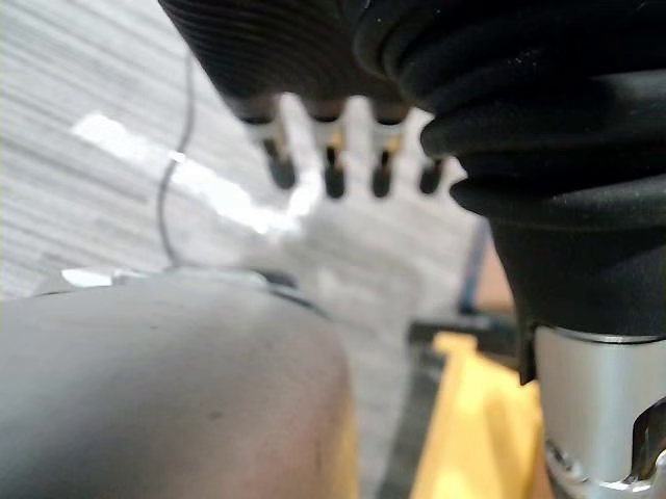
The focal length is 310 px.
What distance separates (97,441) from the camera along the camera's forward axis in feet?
0.208

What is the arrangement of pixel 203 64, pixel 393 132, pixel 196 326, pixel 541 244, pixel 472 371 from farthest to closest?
pixel 472 371 → pixel 393 132 → pixel 196 326 → pixel 203 64 → pixel 541 244

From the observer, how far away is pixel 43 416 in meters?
0.065

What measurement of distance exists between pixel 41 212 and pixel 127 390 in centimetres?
55.8

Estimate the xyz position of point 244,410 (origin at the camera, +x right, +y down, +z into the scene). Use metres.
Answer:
(-0.027, 0.041, 0.086)

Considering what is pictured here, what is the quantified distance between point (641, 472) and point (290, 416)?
0.285 ft

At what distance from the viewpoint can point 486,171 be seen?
0.065 m

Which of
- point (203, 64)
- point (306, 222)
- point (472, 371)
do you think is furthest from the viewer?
point (306, 222)

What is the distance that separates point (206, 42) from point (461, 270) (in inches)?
28.14

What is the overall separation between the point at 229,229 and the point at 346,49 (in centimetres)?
51.7

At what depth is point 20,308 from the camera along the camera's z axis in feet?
0.344

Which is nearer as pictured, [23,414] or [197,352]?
[23,414]

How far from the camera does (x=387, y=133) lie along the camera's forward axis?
140mm

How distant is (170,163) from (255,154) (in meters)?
0.145

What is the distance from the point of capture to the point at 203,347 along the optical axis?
105 mm

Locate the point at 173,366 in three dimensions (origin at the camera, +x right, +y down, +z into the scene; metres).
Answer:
(-0.049, 0.031, 0.091)

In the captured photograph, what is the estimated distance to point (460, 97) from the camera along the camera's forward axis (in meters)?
0.060

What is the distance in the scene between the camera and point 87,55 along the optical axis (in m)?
0.513

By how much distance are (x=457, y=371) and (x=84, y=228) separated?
0.612 metres

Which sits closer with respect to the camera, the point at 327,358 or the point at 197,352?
the point at 197,352

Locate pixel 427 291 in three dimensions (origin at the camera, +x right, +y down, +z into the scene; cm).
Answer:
(18.3, 7.1, 68.2)

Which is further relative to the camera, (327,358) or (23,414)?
(327,358)

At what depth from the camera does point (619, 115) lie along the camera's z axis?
4.4 centimetres
